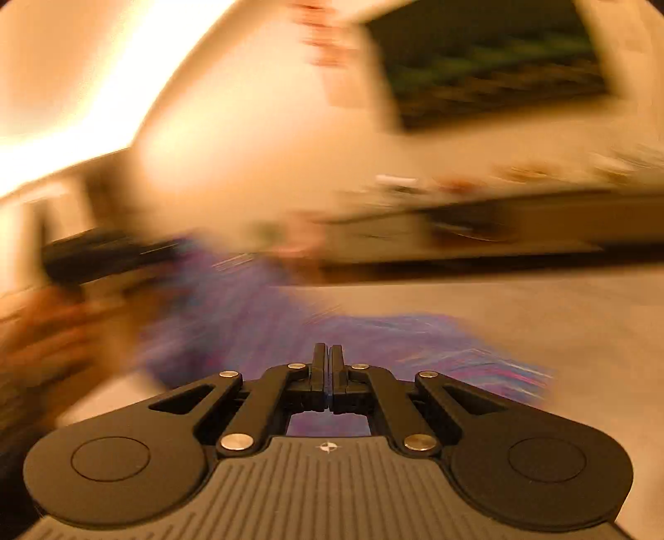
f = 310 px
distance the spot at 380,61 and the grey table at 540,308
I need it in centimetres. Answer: Best guess: 172.3cm.
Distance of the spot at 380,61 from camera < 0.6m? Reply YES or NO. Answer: NO
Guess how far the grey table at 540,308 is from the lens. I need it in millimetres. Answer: Maybe 411mm.
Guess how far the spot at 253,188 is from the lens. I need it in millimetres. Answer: Around 2652mm.
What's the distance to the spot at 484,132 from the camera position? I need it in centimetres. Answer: Its depth is about 147.5cm.
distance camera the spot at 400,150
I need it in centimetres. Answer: 181.4cm from the camera.
